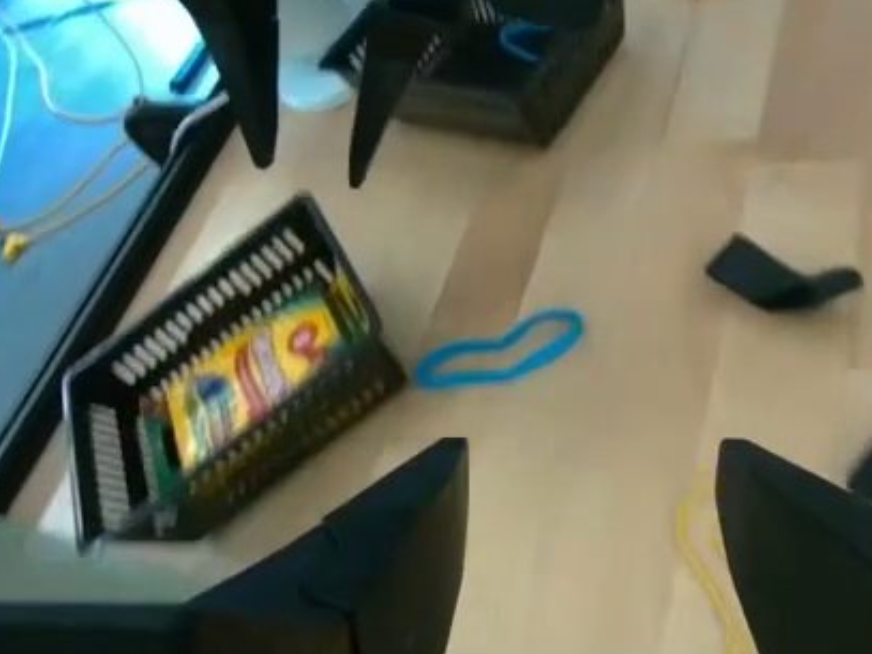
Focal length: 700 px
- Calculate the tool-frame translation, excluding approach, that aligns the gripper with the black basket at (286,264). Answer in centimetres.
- It's 13.5 centimetres left and 2.5 centimetres down.
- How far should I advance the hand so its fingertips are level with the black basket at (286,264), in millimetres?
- Still 252 millimetres.
